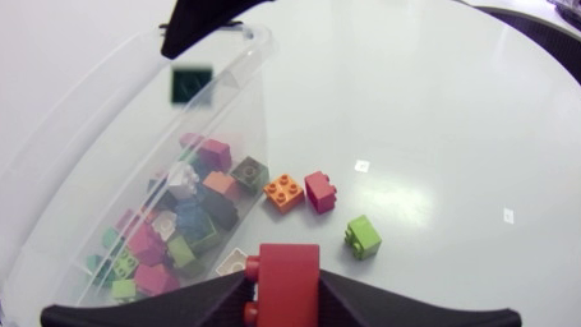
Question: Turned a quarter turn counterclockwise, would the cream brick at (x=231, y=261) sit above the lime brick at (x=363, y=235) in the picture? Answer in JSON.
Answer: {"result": "no"}

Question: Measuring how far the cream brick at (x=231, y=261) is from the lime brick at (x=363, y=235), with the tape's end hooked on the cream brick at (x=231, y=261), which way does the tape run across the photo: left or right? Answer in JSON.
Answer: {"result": "right"}

